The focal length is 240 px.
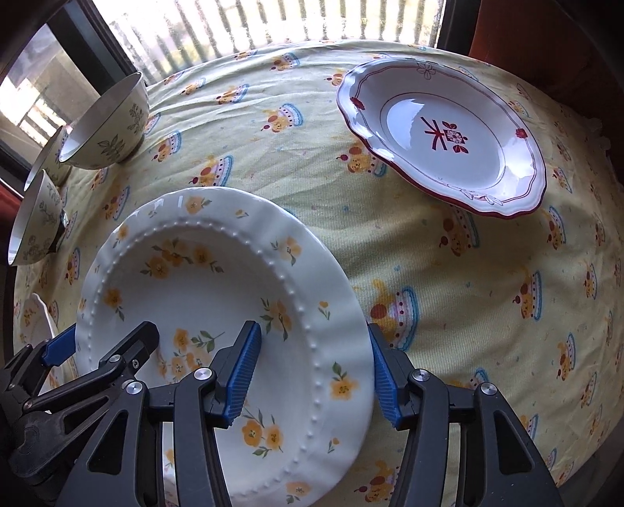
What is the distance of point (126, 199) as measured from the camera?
0.572 ft

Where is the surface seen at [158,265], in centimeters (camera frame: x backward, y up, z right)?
(-13.3, 0.1, -9.8)

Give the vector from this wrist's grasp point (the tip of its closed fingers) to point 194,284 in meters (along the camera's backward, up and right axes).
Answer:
(-0.005, 0.026, -0.071)

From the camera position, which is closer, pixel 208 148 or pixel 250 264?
pixel 250 264

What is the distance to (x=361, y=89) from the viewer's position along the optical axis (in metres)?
0.144

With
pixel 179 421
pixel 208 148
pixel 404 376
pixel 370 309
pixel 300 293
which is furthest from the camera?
pixel 208 148

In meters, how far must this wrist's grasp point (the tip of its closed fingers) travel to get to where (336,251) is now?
0.049

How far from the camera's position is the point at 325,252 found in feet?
0.352

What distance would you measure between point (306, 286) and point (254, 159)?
11.5 centimetres

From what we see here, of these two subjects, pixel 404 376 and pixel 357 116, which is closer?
pixel 404 376

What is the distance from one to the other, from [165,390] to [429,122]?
240mm

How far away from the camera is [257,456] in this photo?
0.105 meters

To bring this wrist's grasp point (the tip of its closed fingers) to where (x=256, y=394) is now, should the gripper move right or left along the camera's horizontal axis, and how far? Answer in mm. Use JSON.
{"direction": "left", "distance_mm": 31}

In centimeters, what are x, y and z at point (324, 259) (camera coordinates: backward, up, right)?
(-10.7, 0.3, 0.6)

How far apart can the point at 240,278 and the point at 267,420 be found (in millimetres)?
82

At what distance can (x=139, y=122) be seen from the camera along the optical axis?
0.525 feet

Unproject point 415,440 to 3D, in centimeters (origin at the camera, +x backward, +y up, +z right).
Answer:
(-5.0, -4.8, 3.0)

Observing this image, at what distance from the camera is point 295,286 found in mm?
107

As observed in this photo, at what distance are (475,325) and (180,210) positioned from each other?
190mm

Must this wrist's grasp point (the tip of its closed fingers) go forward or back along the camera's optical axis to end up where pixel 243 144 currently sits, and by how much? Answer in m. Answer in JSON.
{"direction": "forward", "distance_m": 0.042}

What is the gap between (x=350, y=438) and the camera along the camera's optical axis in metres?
0.088

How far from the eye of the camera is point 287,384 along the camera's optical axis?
0.372 feet

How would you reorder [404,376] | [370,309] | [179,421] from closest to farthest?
[179,421] < [404,376] < [370,309]

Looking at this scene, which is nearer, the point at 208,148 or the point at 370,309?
the point at 370,309

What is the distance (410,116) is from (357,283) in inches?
5.75

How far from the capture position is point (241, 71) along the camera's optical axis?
207 millimetres

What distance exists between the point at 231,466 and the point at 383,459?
0.091m
